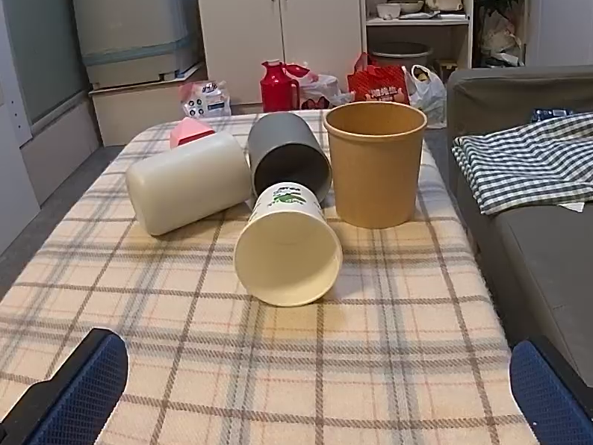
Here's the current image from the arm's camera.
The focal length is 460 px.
**Question:** right or left: where does the grey cup at (281, 143) have to go to get to the brown paper cup at (373, 137)? Return JSON.
**Answer:** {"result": "right"}

**Question:** Is the width of the brown paper cup at (373, 137) under 0.05m? Return JSON.
**Answer:** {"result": false}

**Question:** The white paper cup at (285, 251) is the goal: which vertical direction on screen gets the brown paper cup at (373, 137) there? Return JSON.
**Answer:** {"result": "down"}

**Question:** Picture-wise, does getting the grey cup at (281, 143) to the white paper cup at (285, 251) require moving it down or up? Return JSON.
**Answer:** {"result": "down"}

